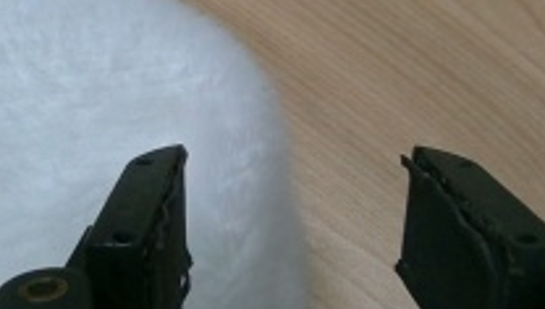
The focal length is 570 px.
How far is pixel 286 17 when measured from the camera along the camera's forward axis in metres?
0.173

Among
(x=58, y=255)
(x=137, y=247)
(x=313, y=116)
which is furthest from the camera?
(x=313, y=116)

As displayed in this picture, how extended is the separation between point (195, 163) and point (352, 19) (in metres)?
0.067

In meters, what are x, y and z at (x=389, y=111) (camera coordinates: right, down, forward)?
(0.034, -0.013, 0.168)

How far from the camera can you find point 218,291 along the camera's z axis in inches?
5.75

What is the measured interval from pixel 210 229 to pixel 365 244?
1.68 inches

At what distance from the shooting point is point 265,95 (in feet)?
0.537

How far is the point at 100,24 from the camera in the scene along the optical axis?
153 millimetres

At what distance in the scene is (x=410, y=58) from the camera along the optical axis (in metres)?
0.173

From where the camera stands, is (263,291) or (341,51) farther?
(341,51)

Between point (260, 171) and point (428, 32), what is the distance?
6.9cm

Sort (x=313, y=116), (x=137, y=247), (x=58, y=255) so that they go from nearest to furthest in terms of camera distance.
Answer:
(x=137, y=247) < (x=58, y=255) < (x=313, y=116)

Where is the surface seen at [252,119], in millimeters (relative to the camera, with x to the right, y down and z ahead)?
(-5, -10, 156)

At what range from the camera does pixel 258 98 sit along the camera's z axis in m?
0.160

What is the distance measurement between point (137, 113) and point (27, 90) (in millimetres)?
29

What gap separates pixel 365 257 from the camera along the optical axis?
0.511ft

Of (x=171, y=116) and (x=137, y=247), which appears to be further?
(x=171, y=116)

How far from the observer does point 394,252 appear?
0.515 feet

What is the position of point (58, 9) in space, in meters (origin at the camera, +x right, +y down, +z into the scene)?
(-0.058, -0.040, 0.153)

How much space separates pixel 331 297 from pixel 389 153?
44 mm

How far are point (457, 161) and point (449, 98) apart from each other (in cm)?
8.2

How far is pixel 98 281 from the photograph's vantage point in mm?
70

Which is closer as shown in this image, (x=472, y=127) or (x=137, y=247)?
(x=137, y=247)
